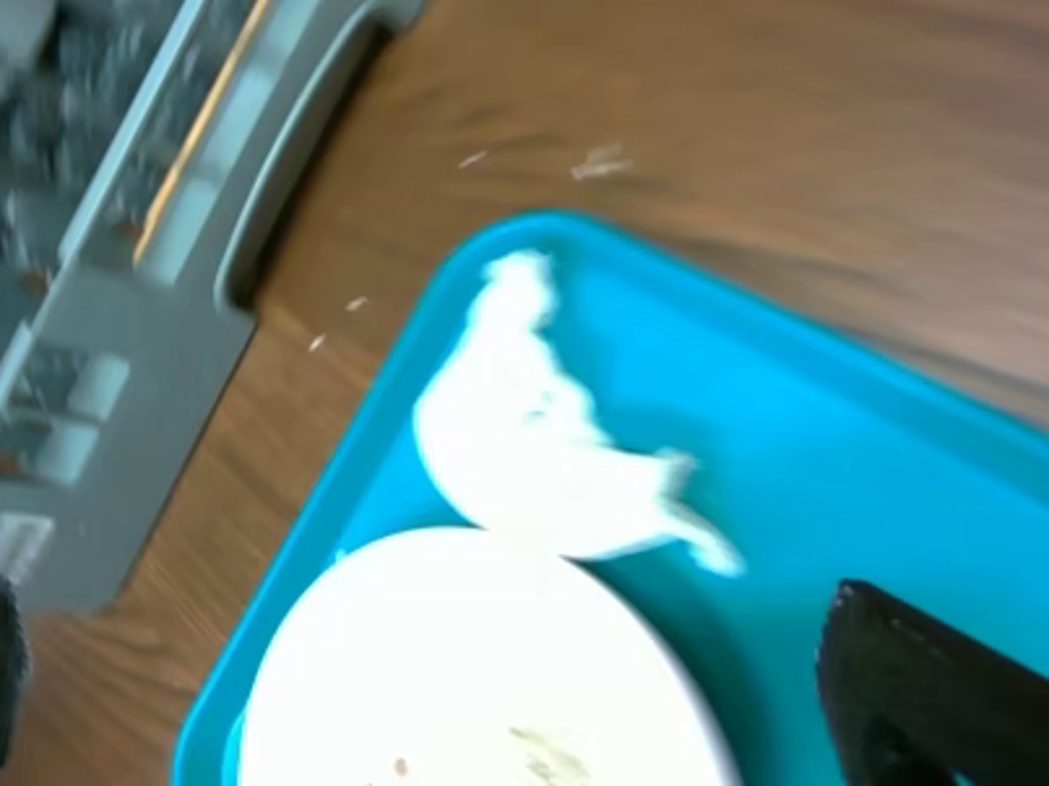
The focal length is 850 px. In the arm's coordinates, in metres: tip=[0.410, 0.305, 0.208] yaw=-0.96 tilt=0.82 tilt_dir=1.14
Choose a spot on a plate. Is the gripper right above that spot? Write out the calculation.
Plate: at (462, 670)
Spot straight below the gripper: (728, 565)
Gap right in the image ≈ -0.094 m
Gap up in the image ≈ -0.038 m
Image right, in the arm's axes = (cos(yaw), sin(yaw)) = (cos(-0.96), sin(-0.96)) = (0.574, -0.819)
Image up, in the arm's axes = (-sin(yaw), cos(yaw)) = (0.819, 0.574)
Move = gap right × image right + gap up × image up = -0.094 × (0.574, -0.819) + (-0.038) × (0.819, 0.574) = (-0.085, 0.055) m
New position = tip + move = (0.410, 0.305) + (-0.085, 0.055) = (0.325, 0.360) m
Length of the move = √((-0.085)² + 0.055²) = 0.101 m
Lined up (within 0.02 m)? 0.101 ≥ 0.02, so no
